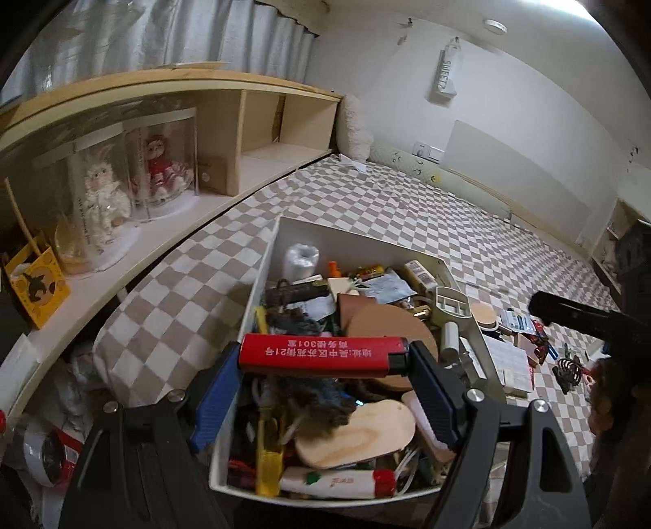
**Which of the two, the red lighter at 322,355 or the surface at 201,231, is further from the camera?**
The surface at 201,231

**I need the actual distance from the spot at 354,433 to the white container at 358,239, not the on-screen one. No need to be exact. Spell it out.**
Twenty-six centimetres

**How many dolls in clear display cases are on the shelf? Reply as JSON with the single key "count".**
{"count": 2}

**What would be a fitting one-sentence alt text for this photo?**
A black gripper holds a red marker over a box of assorted odds and ends on a checkered bed, beside a curved wooden shelf.

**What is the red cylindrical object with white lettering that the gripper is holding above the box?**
It looks like a thick red marker pen with a black end.

